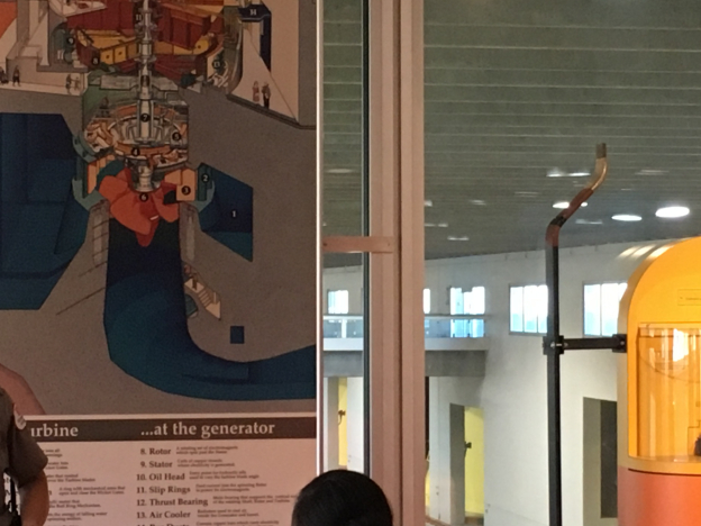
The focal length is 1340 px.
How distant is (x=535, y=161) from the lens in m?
4.87

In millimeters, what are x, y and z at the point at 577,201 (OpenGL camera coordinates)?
(722, 194, -4249)

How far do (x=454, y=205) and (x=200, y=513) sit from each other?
144cm

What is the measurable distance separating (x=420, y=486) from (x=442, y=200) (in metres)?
1.01

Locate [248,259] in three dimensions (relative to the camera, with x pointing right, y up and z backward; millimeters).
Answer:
(-317, 11, -4231)

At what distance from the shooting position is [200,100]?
4266 mm

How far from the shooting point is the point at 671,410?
436cm

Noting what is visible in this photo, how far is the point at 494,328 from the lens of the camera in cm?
482

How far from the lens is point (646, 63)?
487cm

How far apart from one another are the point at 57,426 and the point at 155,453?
1.00 feet

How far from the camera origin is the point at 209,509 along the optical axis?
4.13 metres

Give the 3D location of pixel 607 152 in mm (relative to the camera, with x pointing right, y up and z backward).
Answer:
(900, 387, -4698)

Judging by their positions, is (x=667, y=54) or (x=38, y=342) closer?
(x=38, y=342)

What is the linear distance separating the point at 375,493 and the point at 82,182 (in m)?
2.16

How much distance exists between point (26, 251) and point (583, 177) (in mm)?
1984

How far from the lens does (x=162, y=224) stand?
4227 millimetres

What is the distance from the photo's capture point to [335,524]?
229 cm

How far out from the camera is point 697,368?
4.32 metres

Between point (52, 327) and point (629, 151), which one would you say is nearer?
point (52, 327)

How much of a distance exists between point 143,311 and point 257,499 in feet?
2.23
